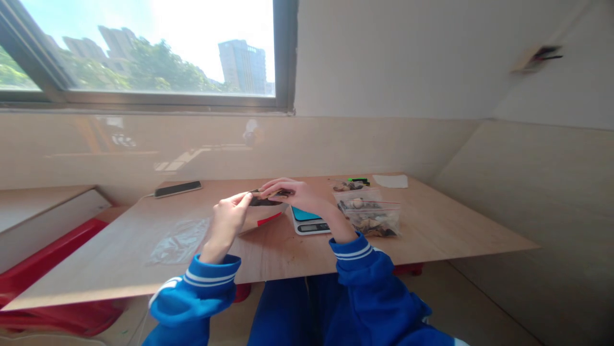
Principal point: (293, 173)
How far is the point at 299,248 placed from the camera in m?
0.41

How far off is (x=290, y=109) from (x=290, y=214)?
0.51 m

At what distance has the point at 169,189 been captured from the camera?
64.1 centimetres

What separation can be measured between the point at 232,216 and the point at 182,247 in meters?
0.29

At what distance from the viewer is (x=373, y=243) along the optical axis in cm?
42.8

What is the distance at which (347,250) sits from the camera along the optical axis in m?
0.24

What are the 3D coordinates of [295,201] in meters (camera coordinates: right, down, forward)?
(0.004, 0.067, 0.278)

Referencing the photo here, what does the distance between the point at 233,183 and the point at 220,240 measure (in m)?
0.51

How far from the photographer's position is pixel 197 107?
0.86 meters

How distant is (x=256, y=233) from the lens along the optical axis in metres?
0.45

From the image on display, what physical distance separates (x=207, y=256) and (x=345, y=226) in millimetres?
217

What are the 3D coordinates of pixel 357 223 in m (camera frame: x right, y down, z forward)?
(0.193, 0.197, 0.461)

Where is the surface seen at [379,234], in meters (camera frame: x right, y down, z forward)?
(0.249, 0.233, 0.445)

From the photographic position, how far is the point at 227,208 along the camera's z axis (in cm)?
26.2

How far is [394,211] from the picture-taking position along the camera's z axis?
0.49 m

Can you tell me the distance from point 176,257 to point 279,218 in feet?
0.93

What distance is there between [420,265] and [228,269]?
43.36 inches

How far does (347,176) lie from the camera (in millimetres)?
851
